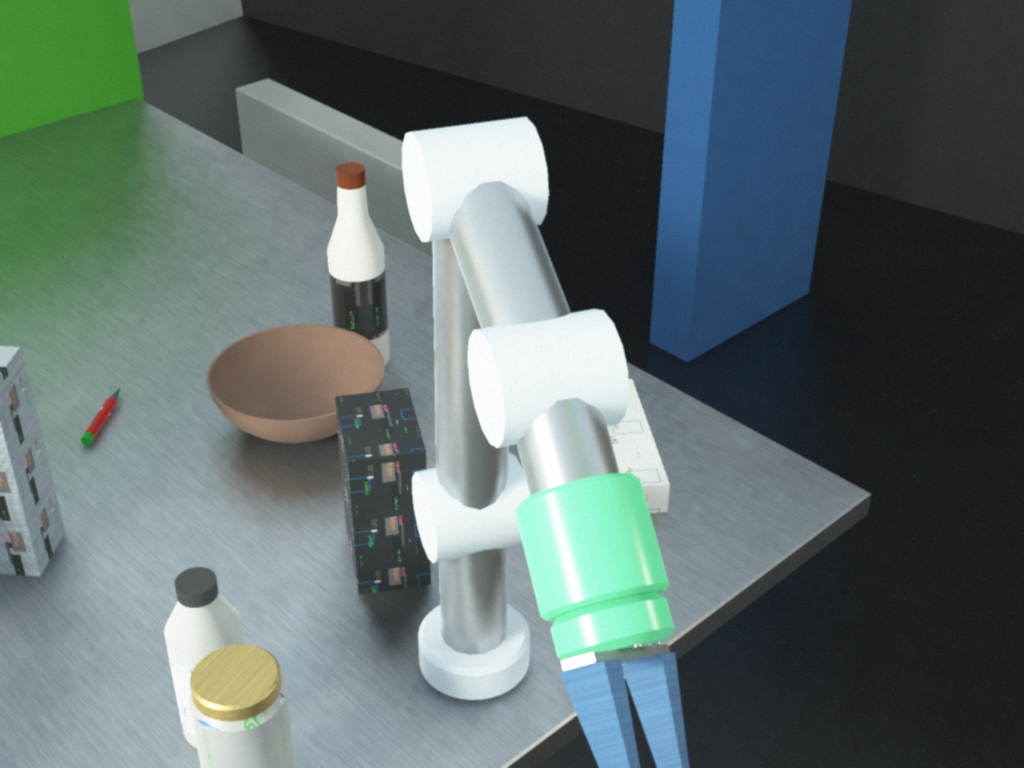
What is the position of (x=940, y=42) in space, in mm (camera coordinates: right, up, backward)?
(1024, 816, -3185)

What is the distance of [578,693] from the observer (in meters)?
0.687

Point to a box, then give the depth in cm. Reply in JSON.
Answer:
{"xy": [382, 489], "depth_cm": 111.6}

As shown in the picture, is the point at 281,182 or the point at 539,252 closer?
the point at 539,252

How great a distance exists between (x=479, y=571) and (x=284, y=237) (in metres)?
0.832

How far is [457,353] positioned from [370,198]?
1.597m

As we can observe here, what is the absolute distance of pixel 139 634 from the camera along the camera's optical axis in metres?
1.134

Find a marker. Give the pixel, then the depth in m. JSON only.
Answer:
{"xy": [100, 419], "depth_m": 1.377}

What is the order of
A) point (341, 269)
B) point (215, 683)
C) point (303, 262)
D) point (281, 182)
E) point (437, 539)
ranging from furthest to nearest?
point (281, 182) → point (303, 262) → point (341, 269) → point (437, 539) → point (215, 683)

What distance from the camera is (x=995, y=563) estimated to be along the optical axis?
2278 mm

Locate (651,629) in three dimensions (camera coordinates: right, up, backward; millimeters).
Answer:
(75, -132, -717)

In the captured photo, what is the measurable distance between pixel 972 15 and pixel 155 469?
2476mm

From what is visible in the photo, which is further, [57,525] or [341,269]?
[341,269]

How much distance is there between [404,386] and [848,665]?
39.40 inches

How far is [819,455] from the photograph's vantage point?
8.298 ft

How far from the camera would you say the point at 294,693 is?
108.0 centimetres

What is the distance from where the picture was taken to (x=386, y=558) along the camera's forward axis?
115.8 centimetres

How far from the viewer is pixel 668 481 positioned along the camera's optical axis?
4.117 ft

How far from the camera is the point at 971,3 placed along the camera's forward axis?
3100 mm
